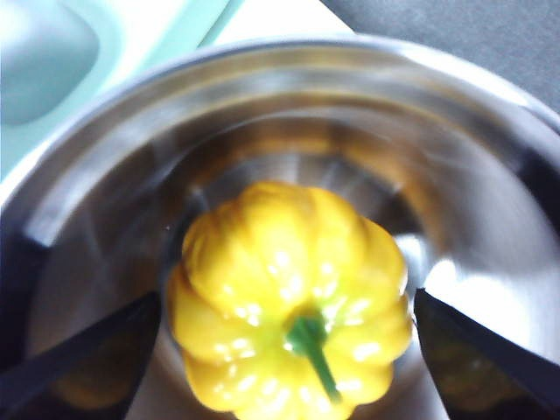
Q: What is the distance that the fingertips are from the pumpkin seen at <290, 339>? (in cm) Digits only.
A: 2
